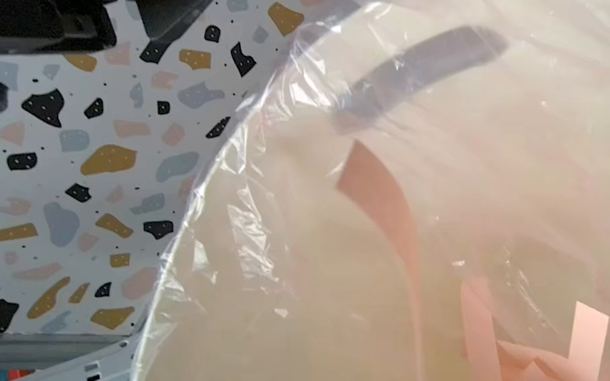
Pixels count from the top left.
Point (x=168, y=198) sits 0.751 m from the camera.
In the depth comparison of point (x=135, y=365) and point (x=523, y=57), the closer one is point (x=523, y=57).
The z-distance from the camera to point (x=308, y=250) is 0.236 m.
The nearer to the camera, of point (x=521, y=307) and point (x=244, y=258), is point (x=244, y=258).
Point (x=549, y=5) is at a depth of 0.120 m.
